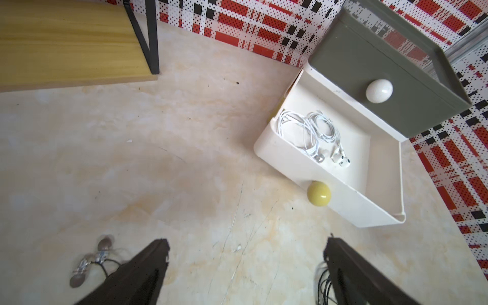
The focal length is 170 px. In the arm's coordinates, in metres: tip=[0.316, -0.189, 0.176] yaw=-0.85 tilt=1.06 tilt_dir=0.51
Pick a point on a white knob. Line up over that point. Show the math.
White knob: pixel (380, 88)
Where the gripper would land: (202, 257)
Gap right in the image ≈ 0.174 m
Gap up in the image ≈ 0.173 m
Image right, in the arm's axes = (cos(yaw), sin(yaw)) = (cos(-0.85), sin(-0.85)) = (0.660, -0.751)
Image up, in the arm's axes = (-sin(yaw), cos(yaw)) = (0.751, 0.660)
Move = gap right × image right + gap up × image up = 0.174 × (0.660, -0.751) + 0.173 × (0.751, 0.660) = (0.245, -0.016) m
Goal = tip + move = (0.316, -0.189) + (0.245, -0.016) = (0.561, -0.205) m
Length of the move = √(0.245² + (-0.016)²) = 0.246 m
Lined up to begin with (within 0.02 m)? 0.246 ≥ 0.02, so no
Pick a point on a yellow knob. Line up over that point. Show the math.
Yellow knob: pixel (319, 194)
Where the gripper would land: (202, 257)
Gap right in the image ≈ 0.115 m
Gap up in the image ≈ 0.060 m
Image right, in the arm's axes = (cos(yaw), sin(yaw)) = (cos(-0.85), sin(-0.85)) = (0.660, -0.751)
Image up, in the arm's axes = (-sin(yaw), cos(yaw)) = (0.751, 0.660)
Move = gap right × image right + gap up × image up = 0.115 × (0.660, -0.751) + 0.060 × (0.751, 0.660) = (0.121, -0.047) m
Goal = tip + move = (0.316, -0.189) + (0.121, -0.047) = (0.437, -0.236) m
Length of the move = √(0.121² + (-0.047)²) = 0.130 m
Lined up to begin with (within 0.02 m)? 0.130 ≥ 0.02, so no
